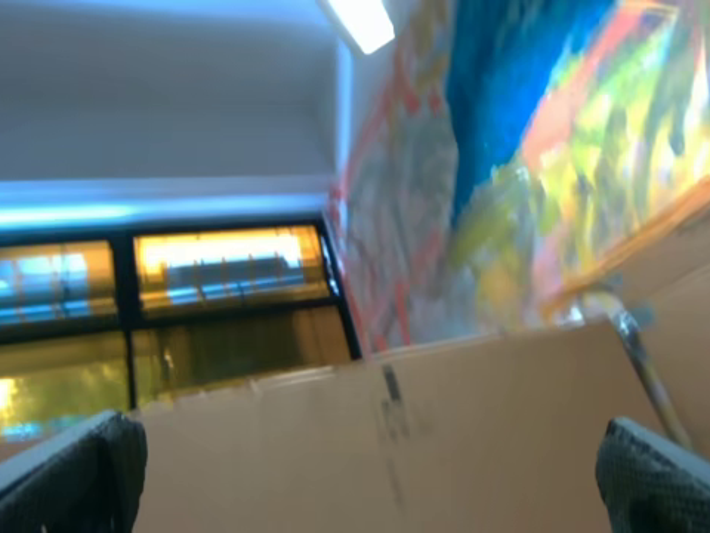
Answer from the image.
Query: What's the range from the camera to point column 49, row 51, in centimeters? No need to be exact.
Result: Roughly 225cm from the viewpoint.
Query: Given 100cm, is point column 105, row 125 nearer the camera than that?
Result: No
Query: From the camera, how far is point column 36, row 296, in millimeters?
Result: Looks like 2642mm.
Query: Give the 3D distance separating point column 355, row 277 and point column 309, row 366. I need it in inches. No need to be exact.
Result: They're about 24in apart.
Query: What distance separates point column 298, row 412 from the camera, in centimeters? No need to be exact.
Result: Maybe 79cm.
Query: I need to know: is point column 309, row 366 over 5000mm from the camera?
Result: No
